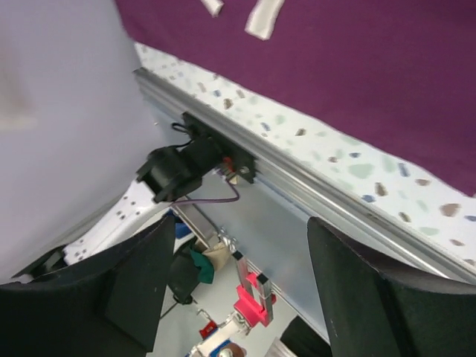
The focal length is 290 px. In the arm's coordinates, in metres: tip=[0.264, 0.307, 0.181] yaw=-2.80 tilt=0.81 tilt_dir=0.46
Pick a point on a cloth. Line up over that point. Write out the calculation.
Cloth: pixel (381, 68)
Spot straight below the gripper: (410, 75)
Gap right in the picture ≈ -0.022 m
Gap up in the picture ≈ -0.005 m, ignoring height (the point only appears above the landing spot because of the viewpoint)
Picture right, in the arm's axes = (cos(yaw), sin(yaw)) = (cos(-2.80), sin(-2.80)) = (-0.942, -0.335)
Picture up, in the arm's axes = (-sin(yaw), cos(yaw)) = (0.335, -0.942)
Move = gap right * picture right + gap up * picture up = -0.022 * (-0.942, -0.335) + (-0.005) * (0.335, -0.942) = (0.019, 0.012) m
Target = tip + move = (0.264, 0.307) + (0.019, 0.012) = (0.283, 0.319) m
Distance to move = sqrt(0.019^2 + 0.012^2) = 0.022 m
Lined up before moving (within 0.02 m)? 0.022 >= 0.02, so no
